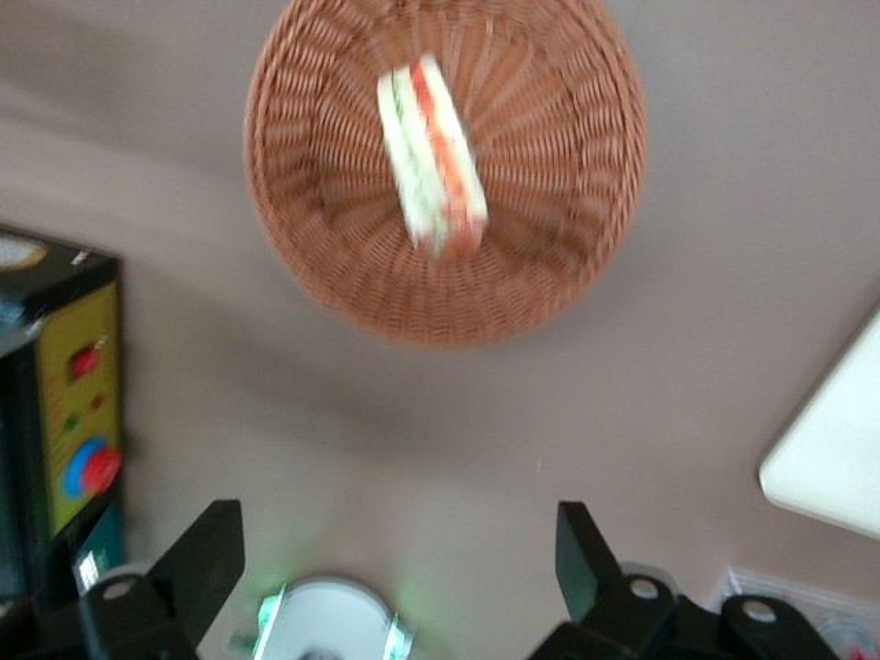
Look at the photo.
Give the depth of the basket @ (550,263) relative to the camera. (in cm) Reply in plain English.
The depth is 44.2 centimeters.
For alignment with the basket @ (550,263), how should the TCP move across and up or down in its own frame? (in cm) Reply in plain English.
You'd move 10.2 centimeters right and 6.6 centimeters up.
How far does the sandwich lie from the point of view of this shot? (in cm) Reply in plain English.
Around 34.6 centimeters.
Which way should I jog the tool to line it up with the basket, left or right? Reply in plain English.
Should be right.
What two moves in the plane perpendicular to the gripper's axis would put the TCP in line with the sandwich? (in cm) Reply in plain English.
Approximately 0.7 centimeters right and 13.7 centimeters up.
